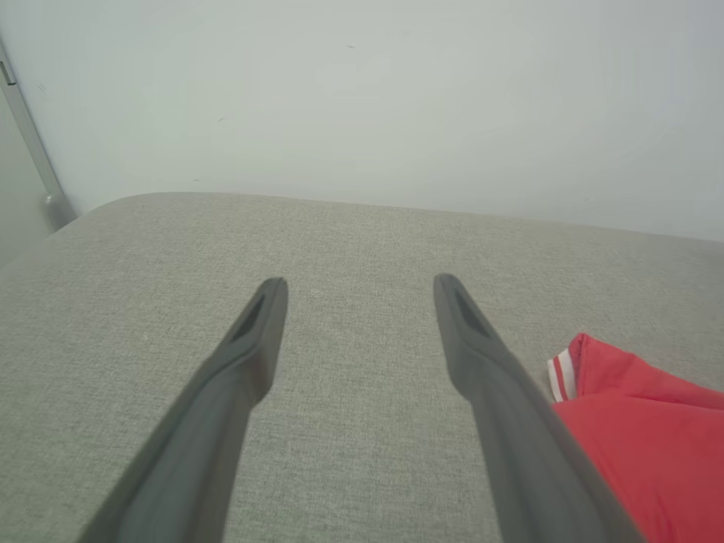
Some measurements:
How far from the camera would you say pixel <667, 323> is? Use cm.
29.2
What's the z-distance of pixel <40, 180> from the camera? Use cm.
69.6
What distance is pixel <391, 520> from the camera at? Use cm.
18.1
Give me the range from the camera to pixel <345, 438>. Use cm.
21.1
